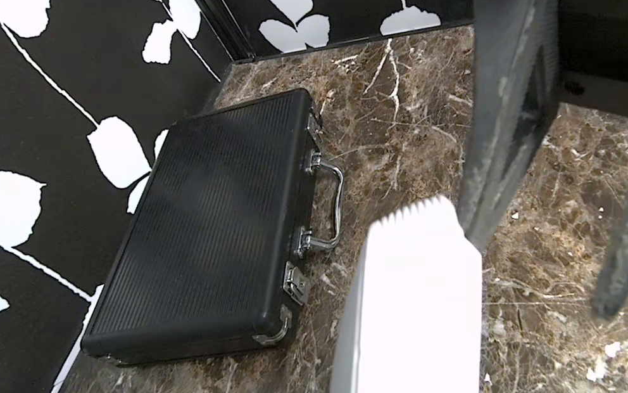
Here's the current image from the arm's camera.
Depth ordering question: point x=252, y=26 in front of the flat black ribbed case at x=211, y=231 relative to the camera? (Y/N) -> N.
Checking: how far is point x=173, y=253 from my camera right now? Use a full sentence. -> The camera's distance to point x=173, y=253 comes out to 48.3 centimeters.
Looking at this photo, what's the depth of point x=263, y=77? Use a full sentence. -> The estimated depth of point x=263, y=77 from the camera is 73.9 centimeters.
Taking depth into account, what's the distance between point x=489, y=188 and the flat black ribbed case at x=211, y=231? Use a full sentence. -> A string stretched from point x=489, y=188 to the flat black ribbed case at x=211, y=231 would measure 39.8 centimeters.
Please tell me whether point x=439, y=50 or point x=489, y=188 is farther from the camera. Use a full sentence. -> Comparing how far point x=439, y=50 and point x=489, y=188 are from the camera, the farther is point x=439, y=50.
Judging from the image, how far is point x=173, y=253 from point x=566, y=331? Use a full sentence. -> The direct distance between point x=173, y=253 and point x=566, y=331 works out to 38.6 centimeters.
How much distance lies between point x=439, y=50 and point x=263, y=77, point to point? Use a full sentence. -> The direct distance between point x=439, y=50 and point x=263, y=77 works out to 30.2 centimeters.
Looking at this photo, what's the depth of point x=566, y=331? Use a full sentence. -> Measured from the camera, point x=566, y=331 is 32.4 centimeters away.
